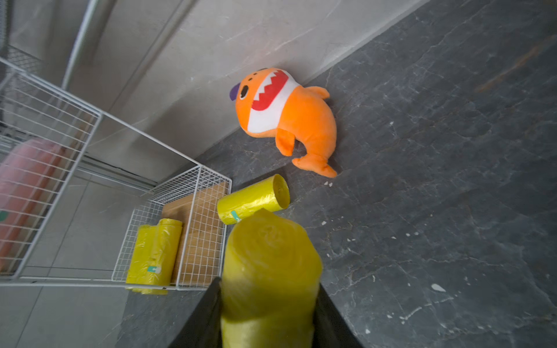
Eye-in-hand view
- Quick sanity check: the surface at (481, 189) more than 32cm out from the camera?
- no
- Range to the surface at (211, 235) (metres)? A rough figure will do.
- It's about 0.39m away.
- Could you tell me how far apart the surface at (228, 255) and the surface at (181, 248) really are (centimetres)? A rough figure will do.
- It's about 43cm.
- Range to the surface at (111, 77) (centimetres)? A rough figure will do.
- Approximately 41cm.
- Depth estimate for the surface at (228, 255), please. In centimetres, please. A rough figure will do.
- Maybe 8cm.
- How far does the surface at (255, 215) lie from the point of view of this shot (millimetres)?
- 88mm.
